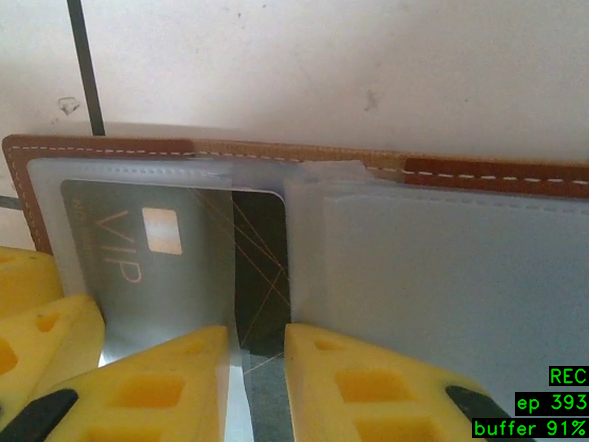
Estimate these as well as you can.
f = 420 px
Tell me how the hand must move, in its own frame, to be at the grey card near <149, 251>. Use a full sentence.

Along the gripper's own axes, the grey card near <149, 251> is offset from the fingertips by 2.5 cm to the left, 1.8 cm up and 1.1 cm forward.

